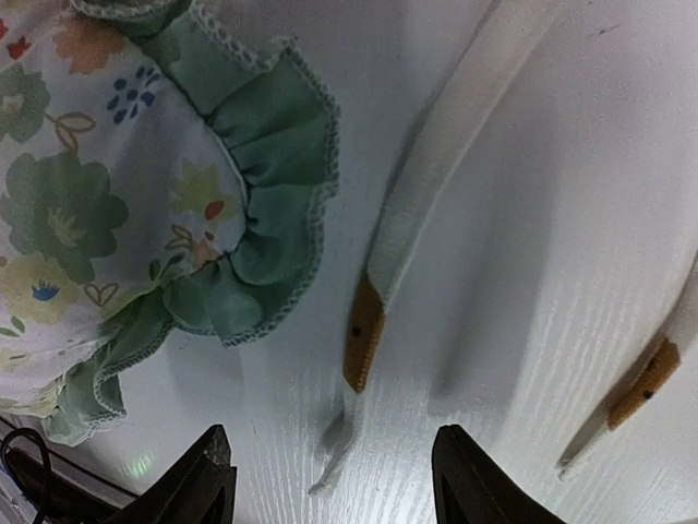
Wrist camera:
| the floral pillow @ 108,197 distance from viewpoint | 5.3 cm |
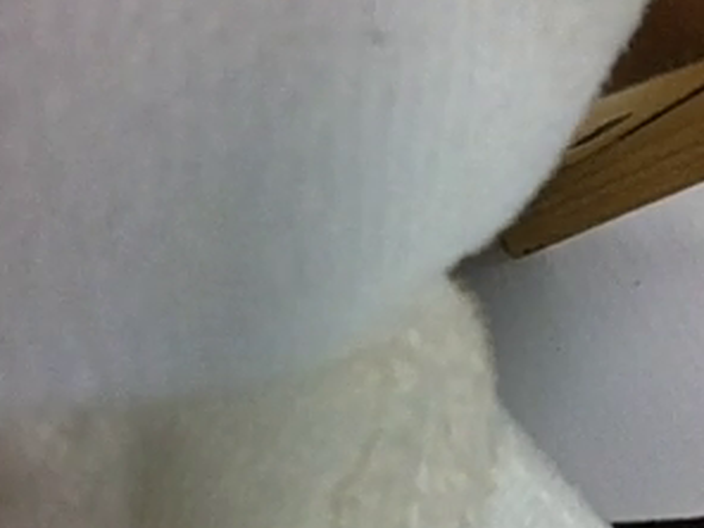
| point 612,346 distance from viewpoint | 16.7 cm |
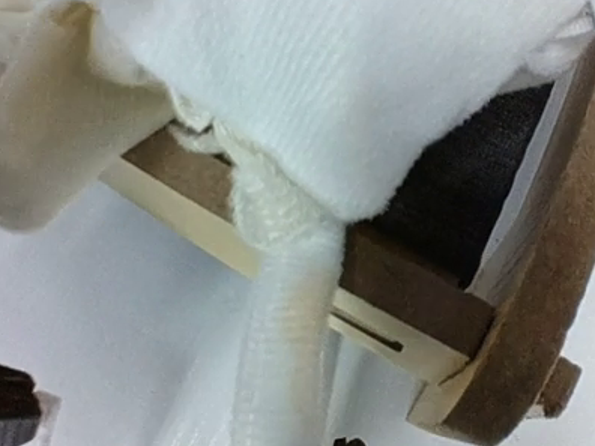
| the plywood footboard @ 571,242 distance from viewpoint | 6.6 cm |
